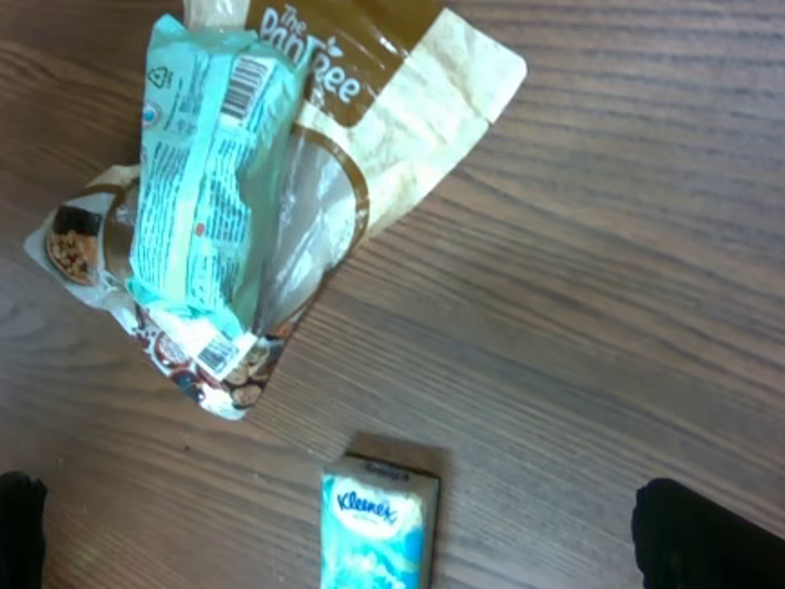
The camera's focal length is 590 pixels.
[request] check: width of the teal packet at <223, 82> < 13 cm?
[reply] Yes.
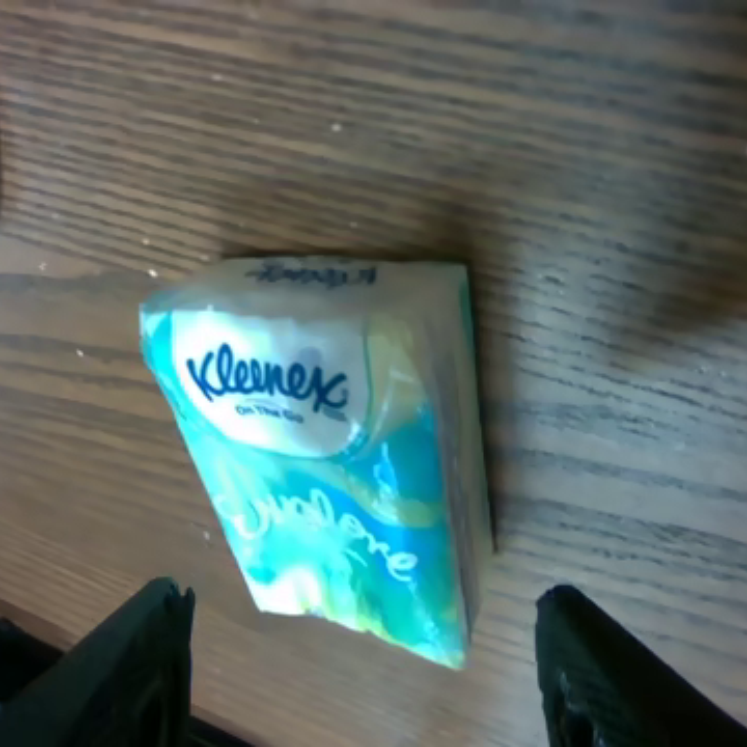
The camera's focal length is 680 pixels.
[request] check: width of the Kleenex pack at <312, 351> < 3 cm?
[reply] No.
